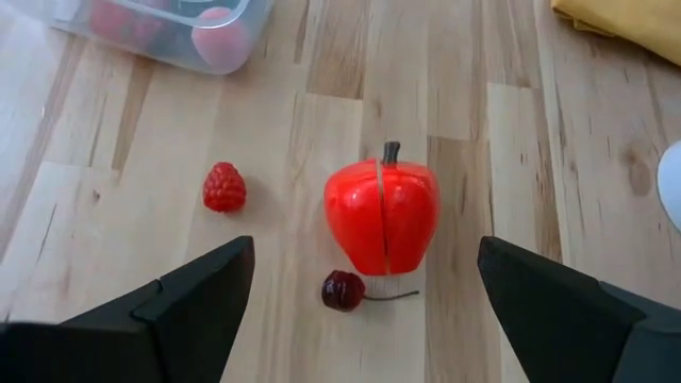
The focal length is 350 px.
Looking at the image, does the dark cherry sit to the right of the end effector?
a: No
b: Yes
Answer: a: No
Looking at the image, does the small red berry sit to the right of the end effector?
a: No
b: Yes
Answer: a: No
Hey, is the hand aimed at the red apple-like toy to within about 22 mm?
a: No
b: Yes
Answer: b: Yes
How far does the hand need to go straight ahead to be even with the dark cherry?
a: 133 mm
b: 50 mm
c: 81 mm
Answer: b: 50 mm
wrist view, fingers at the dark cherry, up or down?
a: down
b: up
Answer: a: down
